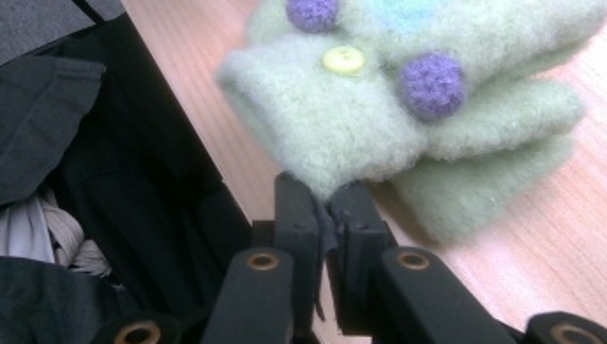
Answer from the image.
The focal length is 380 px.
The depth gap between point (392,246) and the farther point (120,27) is twenty centimetres.
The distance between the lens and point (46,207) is twenty-two centimetres.
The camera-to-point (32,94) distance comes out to twenty-four centimetres.
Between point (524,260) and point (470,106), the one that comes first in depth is point (470,106).
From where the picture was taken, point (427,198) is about eleven centimetres away.
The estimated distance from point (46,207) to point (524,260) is twenty-four centimetres.
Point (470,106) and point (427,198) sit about three centimetres from each other.
